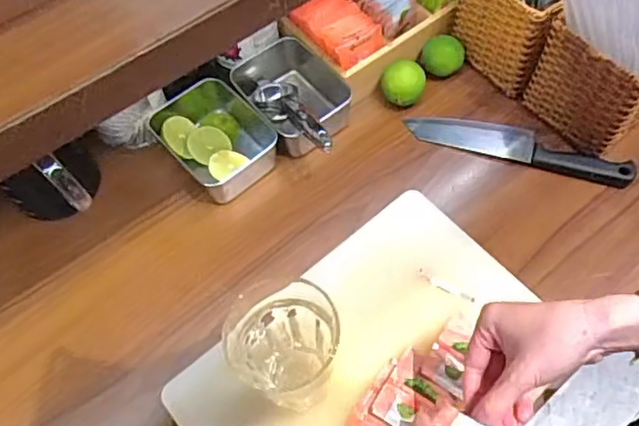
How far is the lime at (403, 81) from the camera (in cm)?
72.6
